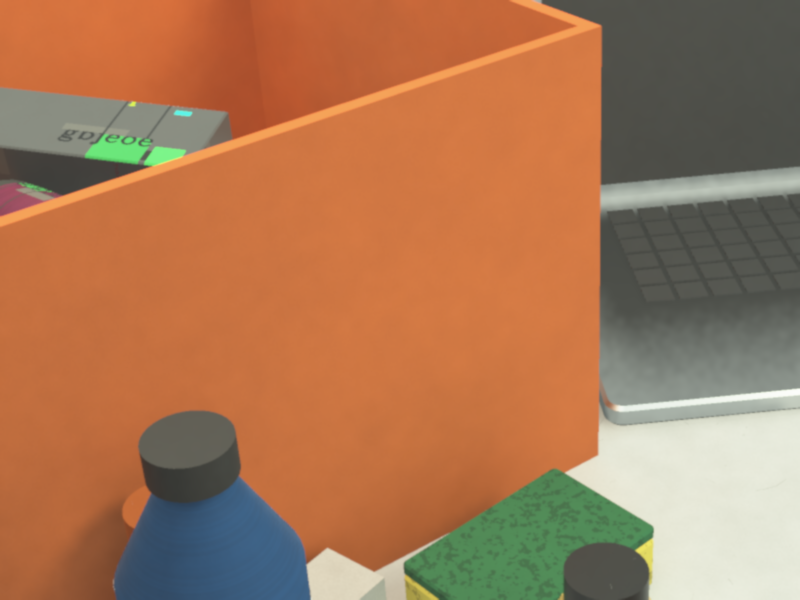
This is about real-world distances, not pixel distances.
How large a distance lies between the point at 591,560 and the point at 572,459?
0.601ft

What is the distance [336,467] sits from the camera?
1.933ft

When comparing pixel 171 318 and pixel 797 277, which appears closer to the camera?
pixel 171 318

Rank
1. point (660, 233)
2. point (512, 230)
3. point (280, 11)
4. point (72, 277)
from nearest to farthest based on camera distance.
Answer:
point (72, 277) < point (512, 230) < point (280, 11) < point (660, 233)

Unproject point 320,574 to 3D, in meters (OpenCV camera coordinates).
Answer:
(-0.033, 0.114, 0.586)

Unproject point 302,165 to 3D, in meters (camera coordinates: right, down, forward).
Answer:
(-0.036, -0.049, 0.518)

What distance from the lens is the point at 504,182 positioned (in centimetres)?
58.1

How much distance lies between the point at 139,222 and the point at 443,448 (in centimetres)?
19.7

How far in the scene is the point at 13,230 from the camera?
461 mm

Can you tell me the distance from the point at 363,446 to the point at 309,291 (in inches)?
3.32

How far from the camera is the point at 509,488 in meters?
0.66

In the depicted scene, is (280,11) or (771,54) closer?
(280,11)

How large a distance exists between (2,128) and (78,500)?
7.84 inches

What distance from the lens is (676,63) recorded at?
872 millimetres

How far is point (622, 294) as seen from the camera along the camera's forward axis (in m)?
0.80

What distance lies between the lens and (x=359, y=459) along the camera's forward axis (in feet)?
1.95

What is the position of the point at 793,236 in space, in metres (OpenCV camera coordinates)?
(0.234, -0.038, 0.838)

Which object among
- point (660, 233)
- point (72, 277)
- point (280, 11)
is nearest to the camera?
point (72, 277)

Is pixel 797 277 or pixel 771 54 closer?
pixel 797 277

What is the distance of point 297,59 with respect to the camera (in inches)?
31.24

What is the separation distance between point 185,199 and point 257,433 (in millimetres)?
109

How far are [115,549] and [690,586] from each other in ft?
0.81

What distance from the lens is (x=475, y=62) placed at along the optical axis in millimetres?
553
